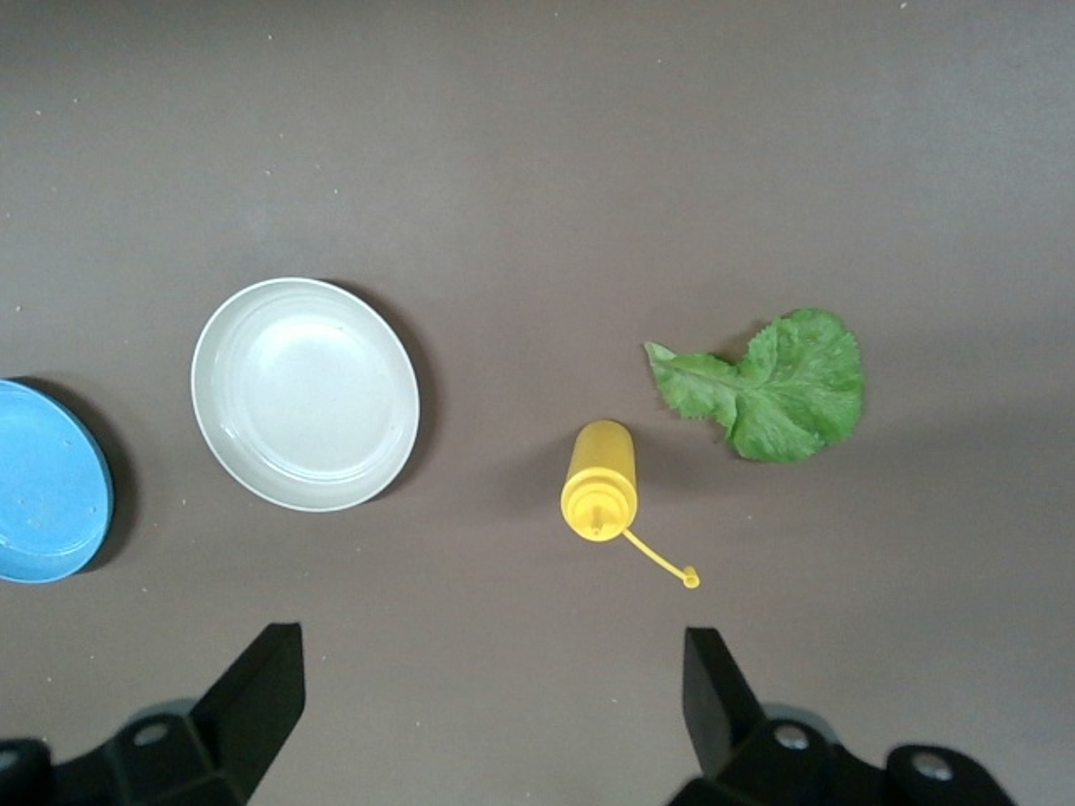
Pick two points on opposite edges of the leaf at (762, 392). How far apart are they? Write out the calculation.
Actual span ≈ 14.1 cm
Opposite edges: (677, 411), (861, 371)
Apparent span = √((861 − 677)² + (411 − 371)²) = 188 px
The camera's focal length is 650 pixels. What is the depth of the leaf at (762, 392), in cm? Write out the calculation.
Distance from the camera = focal length × actual span ÷ apparent span = 650 × 14.1 ÷ 188 = 48.8 cm
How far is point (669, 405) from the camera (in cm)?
51.3
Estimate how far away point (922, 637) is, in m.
0.54
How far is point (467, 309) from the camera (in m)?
0.53
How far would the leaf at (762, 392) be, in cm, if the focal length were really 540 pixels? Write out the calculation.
Distance from the camera = focal length × actual span ÷ apparent span = 540 × 14.1 ÷ 188 = 40.5 cm
